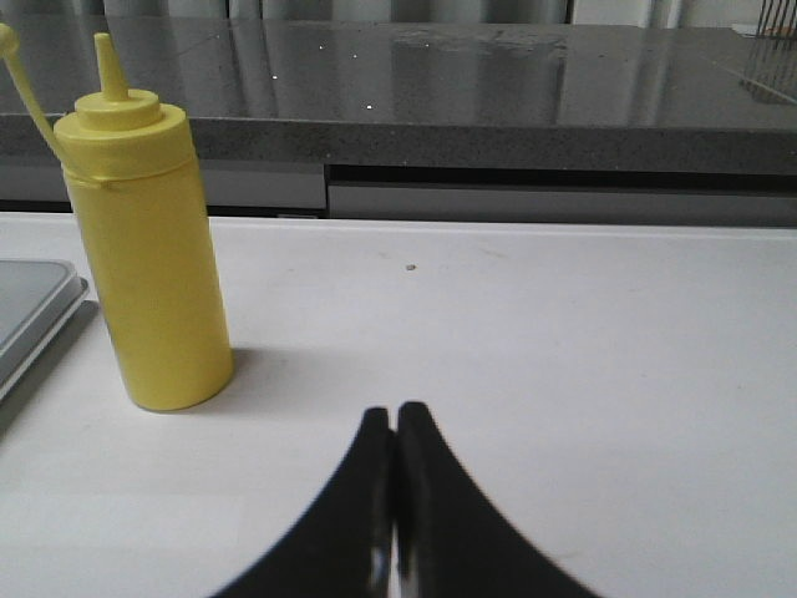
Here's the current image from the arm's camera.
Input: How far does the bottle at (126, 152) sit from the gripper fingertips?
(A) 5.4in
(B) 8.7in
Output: B
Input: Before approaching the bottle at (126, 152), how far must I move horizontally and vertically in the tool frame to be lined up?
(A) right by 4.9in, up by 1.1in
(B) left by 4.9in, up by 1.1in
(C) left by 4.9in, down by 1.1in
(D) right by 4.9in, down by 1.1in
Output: B
